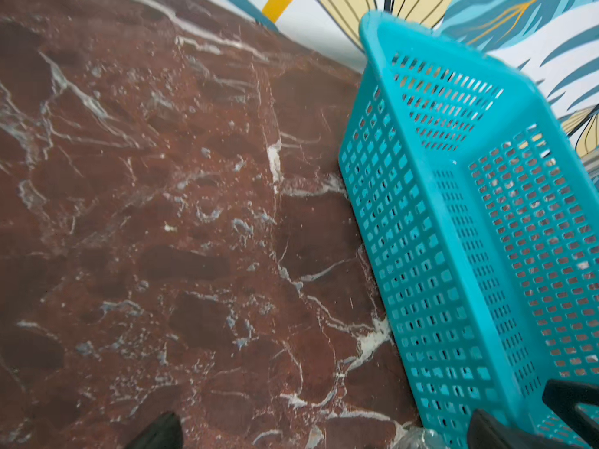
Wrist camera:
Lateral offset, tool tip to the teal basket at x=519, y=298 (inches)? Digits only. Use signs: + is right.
9.1
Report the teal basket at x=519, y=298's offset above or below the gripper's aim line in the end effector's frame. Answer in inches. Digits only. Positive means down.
4.3
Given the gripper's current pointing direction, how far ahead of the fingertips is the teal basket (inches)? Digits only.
8.8
